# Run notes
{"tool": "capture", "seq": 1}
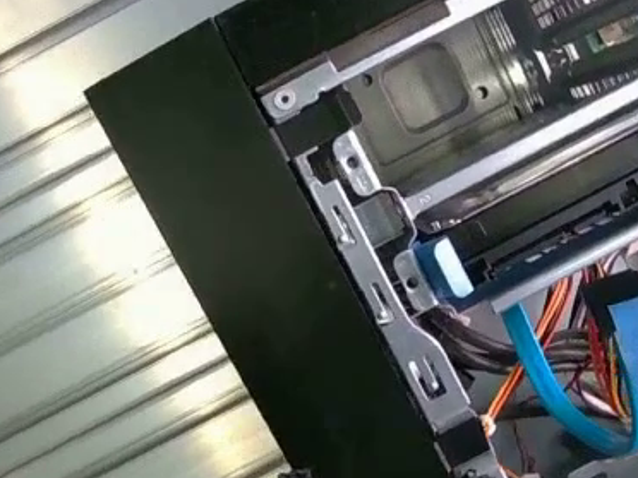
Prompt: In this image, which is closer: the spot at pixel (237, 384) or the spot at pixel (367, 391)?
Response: the spot at pixel (367, 391)

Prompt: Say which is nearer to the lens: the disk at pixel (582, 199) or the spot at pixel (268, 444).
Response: the disk at pixel (582, 199)

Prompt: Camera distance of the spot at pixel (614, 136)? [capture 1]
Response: 7.4 inches

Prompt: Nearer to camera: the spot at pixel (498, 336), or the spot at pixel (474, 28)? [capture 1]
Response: the spot at pixel (498, 336)

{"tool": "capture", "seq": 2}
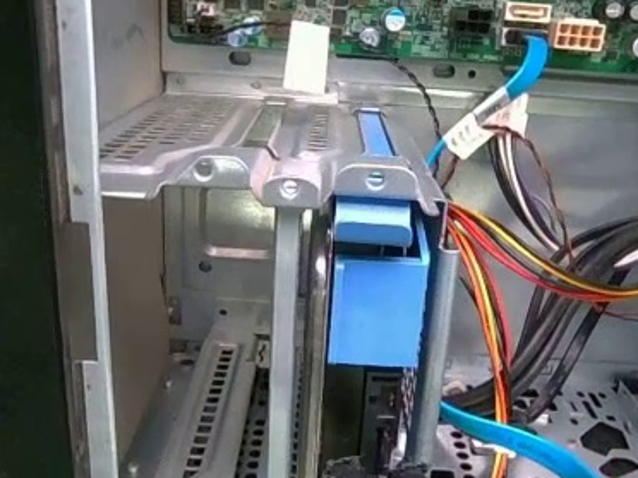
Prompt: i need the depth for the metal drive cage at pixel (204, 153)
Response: 5.9 inches

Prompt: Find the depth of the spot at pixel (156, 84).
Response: 11.0 inches

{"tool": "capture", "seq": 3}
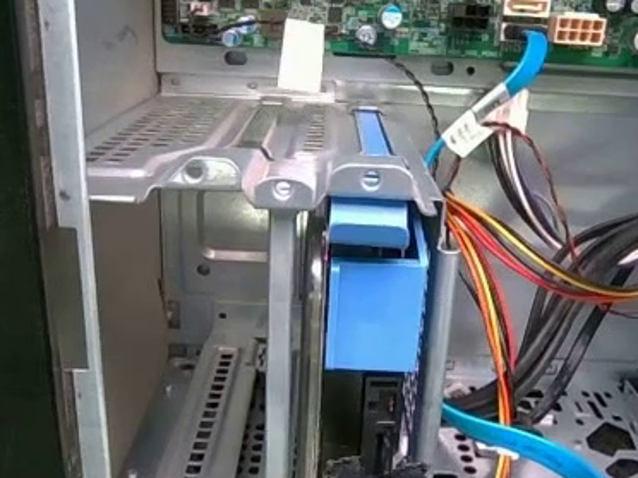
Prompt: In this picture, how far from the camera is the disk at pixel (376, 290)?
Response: 5.9 inches

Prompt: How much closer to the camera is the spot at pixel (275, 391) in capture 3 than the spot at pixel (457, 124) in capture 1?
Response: 6.8 inches

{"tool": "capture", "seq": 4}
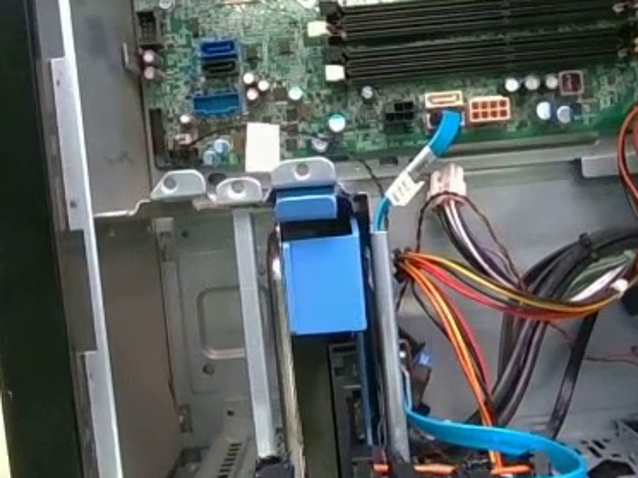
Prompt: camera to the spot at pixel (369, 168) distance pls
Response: 13.1 inches

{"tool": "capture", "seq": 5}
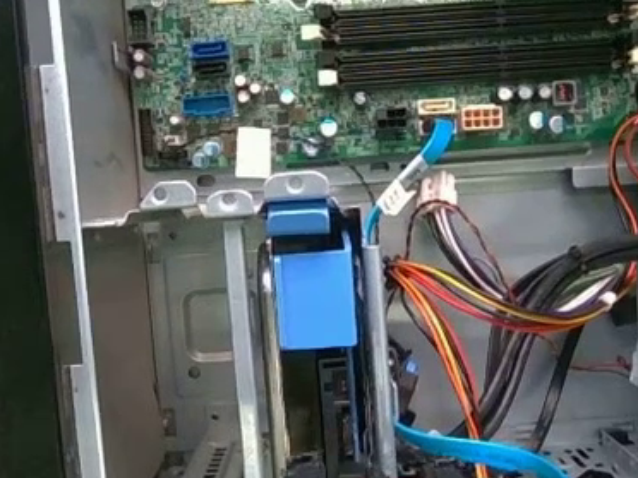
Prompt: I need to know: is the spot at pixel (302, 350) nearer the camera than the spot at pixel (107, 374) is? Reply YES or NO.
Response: YES

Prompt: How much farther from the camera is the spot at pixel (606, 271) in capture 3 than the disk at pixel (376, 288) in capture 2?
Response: 3.9 inches

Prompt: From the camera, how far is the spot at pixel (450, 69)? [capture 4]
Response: 12.7 inches

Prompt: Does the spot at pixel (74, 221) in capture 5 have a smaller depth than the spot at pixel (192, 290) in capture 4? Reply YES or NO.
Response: YES

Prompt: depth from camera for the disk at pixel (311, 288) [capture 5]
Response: 7.4 inches

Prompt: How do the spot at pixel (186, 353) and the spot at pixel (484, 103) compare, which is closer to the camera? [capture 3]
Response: the spot at pixel (484, 103)

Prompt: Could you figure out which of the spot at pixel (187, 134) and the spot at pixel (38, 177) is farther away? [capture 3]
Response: the spot at pixel (187, 134)

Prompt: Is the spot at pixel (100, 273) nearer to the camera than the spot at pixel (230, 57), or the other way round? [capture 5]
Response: the spot at pixel (100, 273)

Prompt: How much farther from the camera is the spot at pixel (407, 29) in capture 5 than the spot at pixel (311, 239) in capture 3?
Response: 6.3 inches

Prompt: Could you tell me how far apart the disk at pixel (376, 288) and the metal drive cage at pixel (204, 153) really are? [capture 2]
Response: 1.9 inches

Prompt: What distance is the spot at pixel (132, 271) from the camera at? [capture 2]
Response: 10.0 inches

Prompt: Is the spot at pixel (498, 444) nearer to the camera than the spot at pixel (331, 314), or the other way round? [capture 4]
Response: the spot at pixel (331, 314)

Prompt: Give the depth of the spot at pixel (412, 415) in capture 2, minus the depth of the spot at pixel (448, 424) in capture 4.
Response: -2.5 inches

